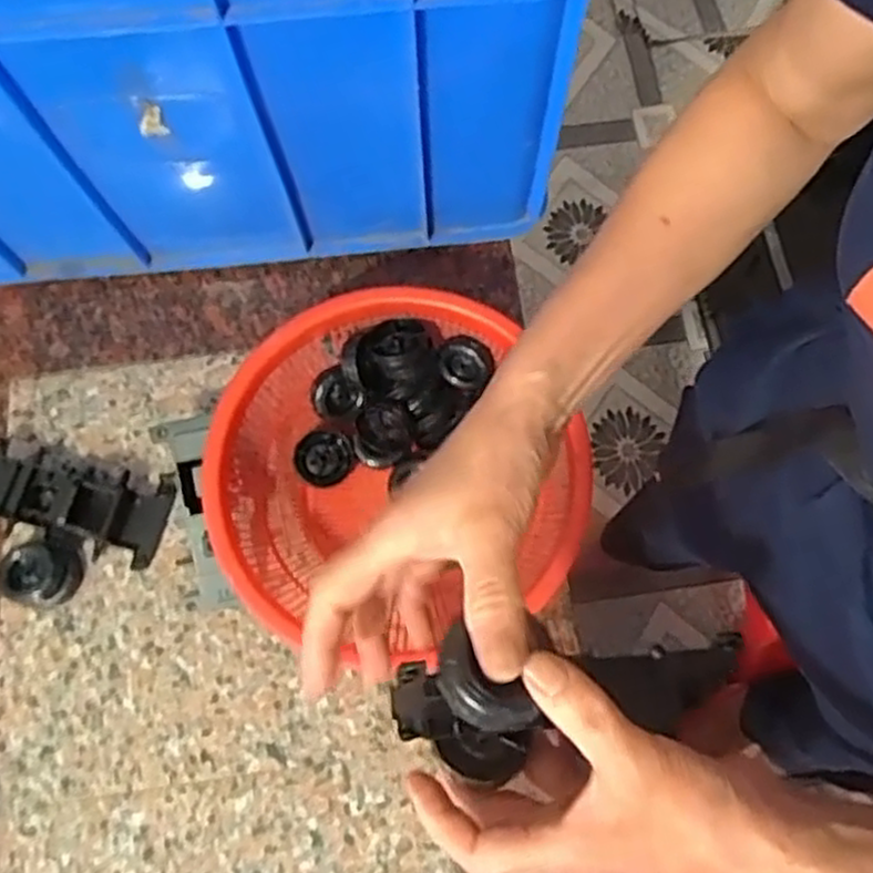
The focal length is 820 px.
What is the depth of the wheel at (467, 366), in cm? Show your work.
Edge pixels: (439, 363), (495, 363)
True size ≈ 4.5 cm
Size in pixels = 495 − 439 = 56 px
Distance = focal length × true size / size in pixels = 820 × 4.5 / 56 = 65.9 cm
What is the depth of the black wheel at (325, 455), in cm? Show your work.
Edge pixels: (293, 458), (357, 458)
True size ≈ 5.2 cm
Size in pixels = 357 − 293 = 64 px
Distance = focal length × true size / size in pixels = 820 × 5.2 / 64 = 66.6 cm
